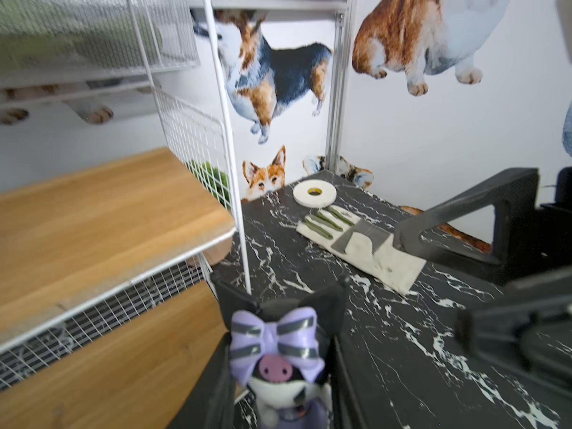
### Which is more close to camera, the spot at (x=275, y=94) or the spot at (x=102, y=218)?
the spot at (x=102, y=218)

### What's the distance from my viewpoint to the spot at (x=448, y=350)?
35.8 centimetres

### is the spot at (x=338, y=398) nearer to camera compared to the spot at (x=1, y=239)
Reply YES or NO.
YES

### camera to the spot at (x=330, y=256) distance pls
50.4 centimetres

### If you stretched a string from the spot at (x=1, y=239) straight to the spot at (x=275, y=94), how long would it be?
55.6 centimetres

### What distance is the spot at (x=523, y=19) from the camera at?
38.3 centimetres

